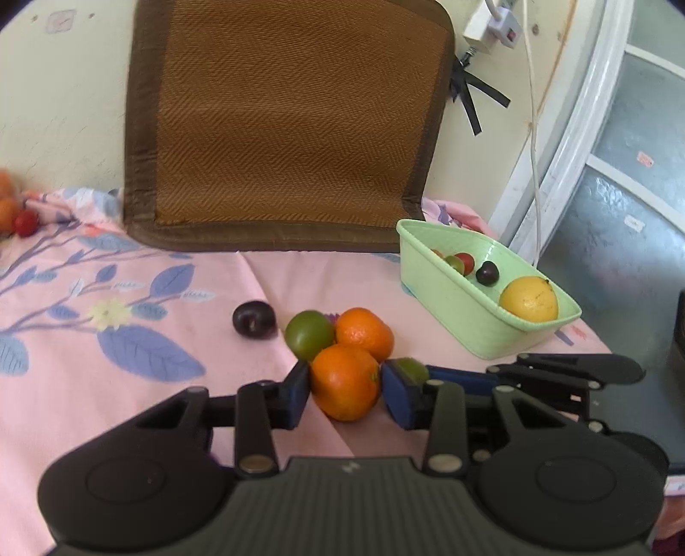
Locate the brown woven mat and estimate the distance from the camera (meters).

column 291, row 119, 0.304 m

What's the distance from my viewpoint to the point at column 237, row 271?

Approx. 0.248 m

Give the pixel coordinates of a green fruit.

column 308, row 334

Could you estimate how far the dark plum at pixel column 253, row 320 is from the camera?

Approx. 0.181 m

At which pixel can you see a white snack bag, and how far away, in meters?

This image doesn't seem to have a white snack bag in it.

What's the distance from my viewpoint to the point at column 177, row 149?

Approx. 0.271 m

